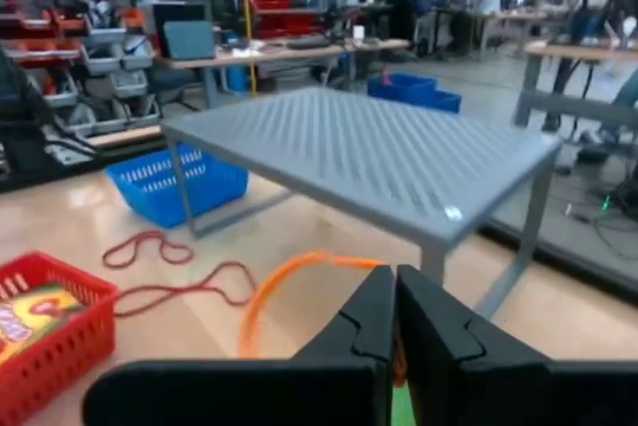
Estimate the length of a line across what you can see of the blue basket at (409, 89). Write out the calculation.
Actual span ≈ 59.1 cm
Edges: (367, 83), (434, 93)
Apparent span = √((434 − 367)² + (93 − 83)²) = 68 px
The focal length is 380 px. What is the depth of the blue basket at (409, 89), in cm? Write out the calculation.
Distance from the camera = focal length × actual span ÷ apparent span = 380 × 59.1 ÷ 68 = 330.3 cm
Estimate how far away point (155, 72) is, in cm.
206.3
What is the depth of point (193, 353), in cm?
30.1
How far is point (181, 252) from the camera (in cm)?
41.7
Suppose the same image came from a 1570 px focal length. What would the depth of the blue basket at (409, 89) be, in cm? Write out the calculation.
Distance from the camera = focal length × actual span ÷ apparent span = 1570 × 59.1 ÷ 68 = 1364.5 cm
